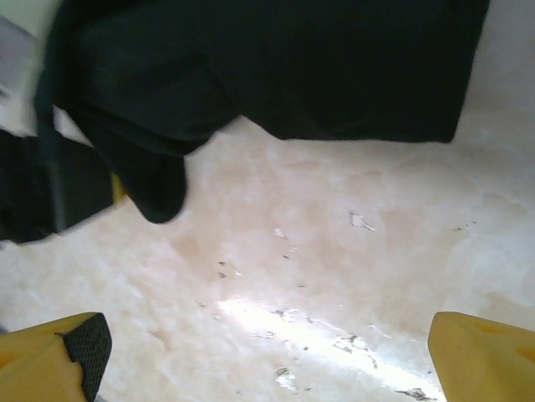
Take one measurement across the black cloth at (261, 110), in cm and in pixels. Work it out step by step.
Physical span: about 19.4 cm
Endpoints: (36, 110), (461, 110)
Span in pixels = 461 - 36 = 425 px
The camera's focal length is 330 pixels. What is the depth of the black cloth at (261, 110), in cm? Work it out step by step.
Distance from the camera = focal length * physical span / span in pixels = 330 * 19.4 / 425 = 15.1 cm
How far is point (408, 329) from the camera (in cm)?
18.0
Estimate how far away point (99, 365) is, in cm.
9.0
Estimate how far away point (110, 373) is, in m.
0.291
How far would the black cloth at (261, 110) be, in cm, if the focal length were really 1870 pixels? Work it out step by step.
Distance from the camera = focal length * physical span / span in pixels = 1870 * 19.4 / 425 = 85.4 cm
